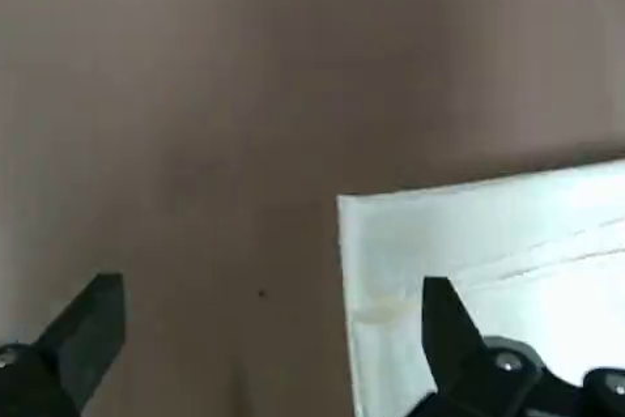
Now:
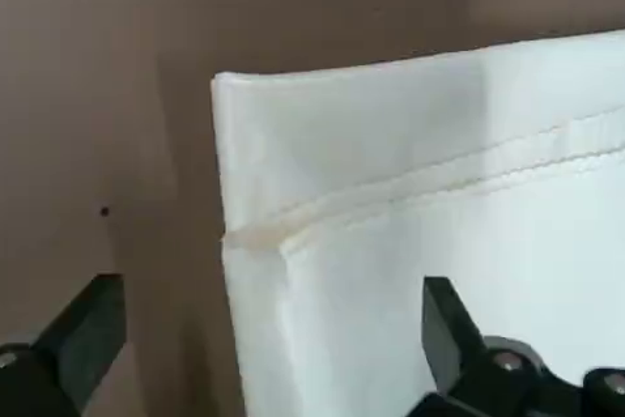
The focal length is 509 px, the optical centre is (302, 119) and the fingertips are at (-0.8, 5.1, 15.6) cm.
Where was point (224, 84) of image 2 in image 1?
[341, 200]
